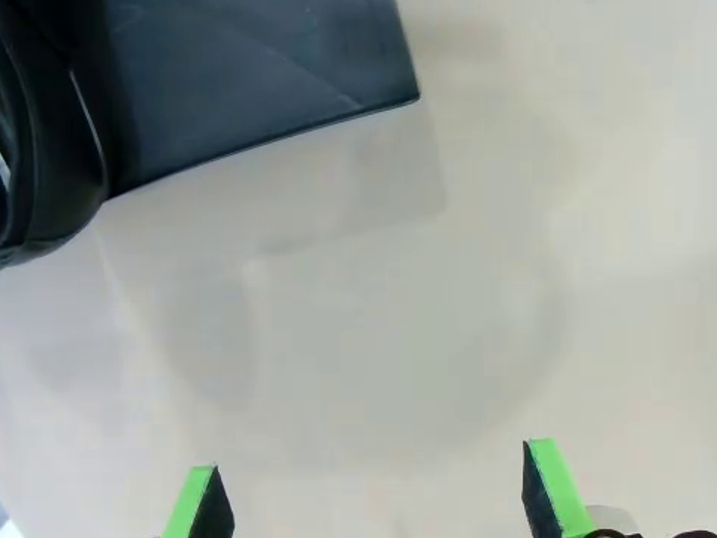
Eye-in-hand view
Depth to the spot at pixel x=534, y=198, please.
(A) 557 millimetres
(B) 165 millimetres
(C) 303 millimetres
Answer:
(C) 303 millimetres
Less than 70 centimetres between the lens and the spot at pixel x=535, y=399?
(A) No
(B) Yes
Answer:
(B) Yes
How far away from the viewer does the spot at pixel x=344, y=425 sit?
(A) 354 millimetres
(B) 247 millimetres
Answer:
(A) 354 millimetres
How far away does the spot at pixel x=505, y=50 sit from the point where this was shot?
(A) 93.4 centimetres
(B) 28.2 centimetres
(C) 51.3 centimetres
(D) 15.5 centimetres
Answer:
(B) 28.2 centimetres
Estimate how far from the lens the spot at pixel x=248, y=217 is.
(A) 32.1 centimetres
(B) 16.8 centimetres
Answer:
(A) 32.1 centimetres
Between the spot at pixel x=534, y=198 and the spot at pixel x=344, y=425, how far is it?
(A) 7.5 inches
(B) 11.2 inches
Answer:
(A) 7.5 inches
